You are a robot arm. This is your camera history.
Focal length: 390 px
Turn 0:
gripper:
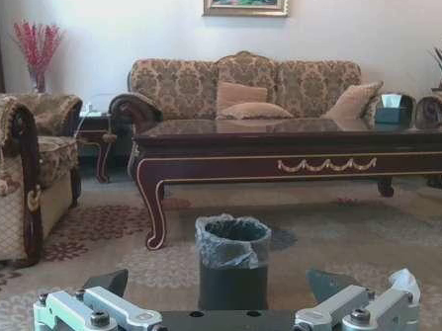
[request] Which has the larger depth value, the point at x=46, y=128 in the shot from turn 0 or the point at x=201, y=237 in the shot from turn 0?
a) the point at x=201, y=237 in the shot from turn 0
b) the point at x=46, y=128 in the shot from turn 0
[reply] b
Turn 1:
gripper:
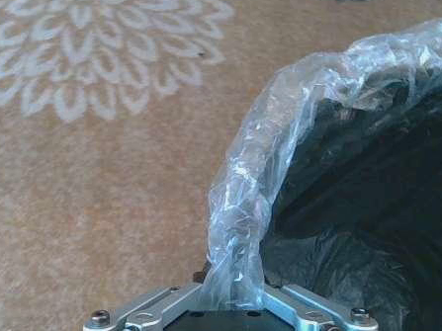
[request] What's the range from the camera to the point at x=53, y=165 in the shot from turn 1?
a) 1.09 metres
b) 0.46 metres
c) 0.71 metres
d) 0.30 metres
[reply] b
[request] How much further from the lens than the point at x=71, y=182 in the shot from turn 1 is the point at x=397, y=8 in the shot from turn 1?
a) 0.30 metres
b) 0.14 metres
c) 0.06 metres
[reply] a
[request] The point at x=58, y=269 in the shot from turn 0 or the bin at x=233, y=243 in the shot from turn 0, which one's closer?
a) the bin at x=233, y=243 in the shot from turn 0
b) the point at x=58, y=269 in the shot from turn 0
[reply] a
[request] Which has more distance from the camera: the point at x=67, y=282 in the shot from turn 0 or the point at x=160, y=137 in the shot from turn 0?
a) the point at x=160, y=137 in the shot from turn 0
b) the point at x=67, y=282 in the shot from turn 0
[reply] a
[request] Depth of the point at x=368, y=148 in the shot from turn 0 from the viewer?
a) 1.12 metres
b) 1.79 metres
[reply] b
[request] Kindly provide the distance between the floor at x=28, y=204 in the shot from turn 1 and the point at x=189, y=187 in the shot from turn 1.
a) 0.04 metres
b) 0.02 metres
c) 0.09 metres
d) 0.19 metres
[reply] d
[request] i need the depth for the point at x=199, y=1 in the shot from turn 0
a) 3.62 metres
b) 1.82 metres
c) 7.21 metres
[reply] a
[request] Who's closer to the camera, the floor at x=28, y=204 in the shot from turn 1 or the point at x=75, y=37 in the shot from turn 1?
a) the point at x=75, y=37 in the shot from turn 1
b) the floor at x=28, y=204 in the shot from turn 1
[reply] b
